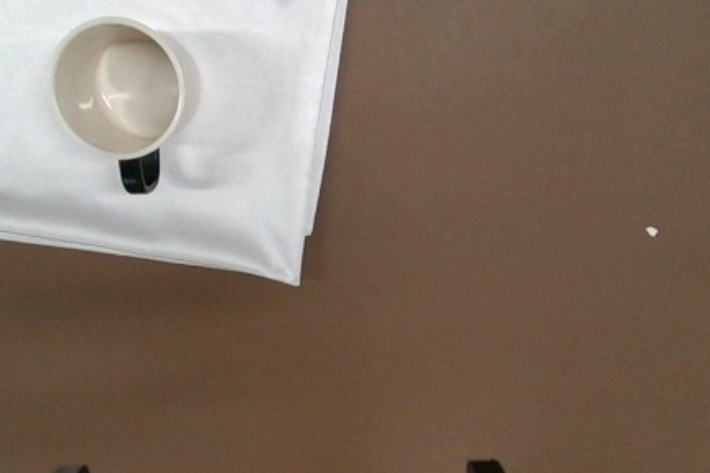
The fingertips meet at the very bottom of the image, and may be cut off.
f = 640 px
Aligning the TCP with the cup requires a shift to the left.
Moving straight along its axis, the tool tip reaches the level of the cup after 14.6 inches.
